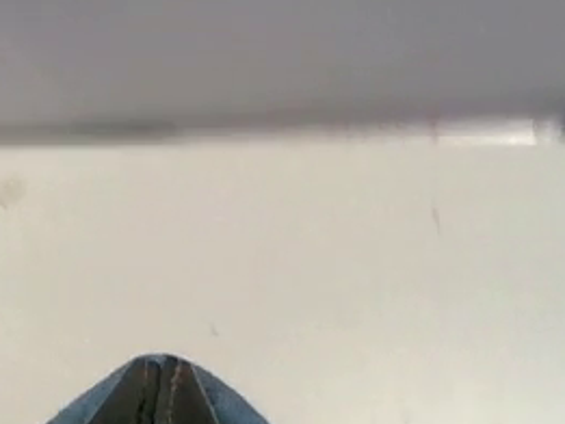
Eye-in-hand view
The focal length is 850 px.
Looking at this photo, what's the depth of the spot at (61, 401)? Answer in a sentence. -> The camera is separated from the spot at (61, 401) by 60.1cm.
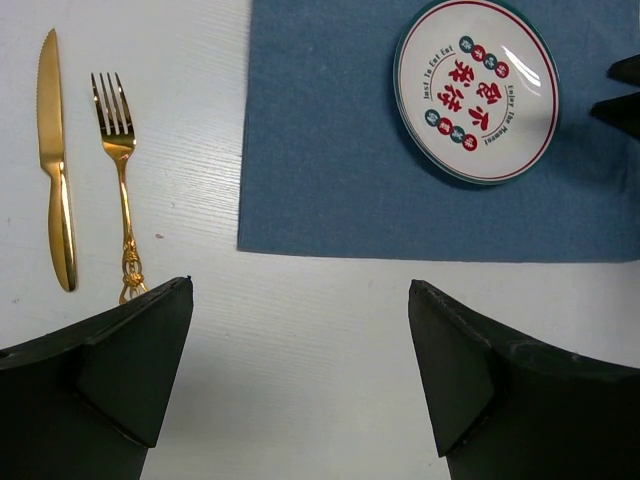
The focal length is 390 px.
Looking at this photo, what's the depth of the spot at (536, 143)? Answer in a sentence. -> The camera is separated from the spot at (536, 143) by 42.4cm.
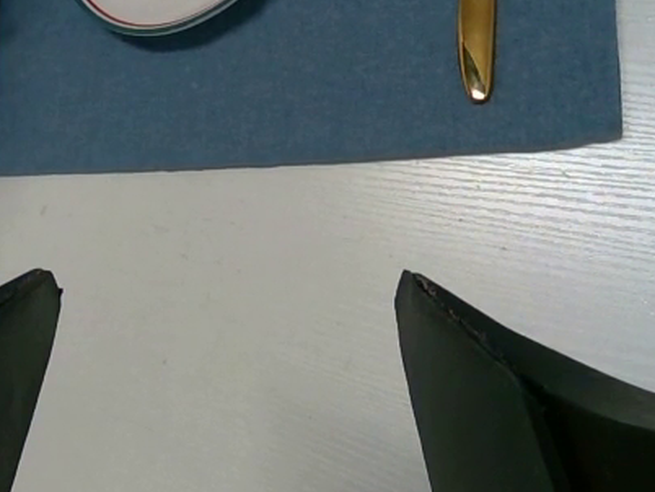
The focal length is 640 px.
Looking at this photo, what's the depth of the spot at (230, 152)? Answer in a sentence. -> The camera is separated from the spot at (230, 152) by 36.3cm.
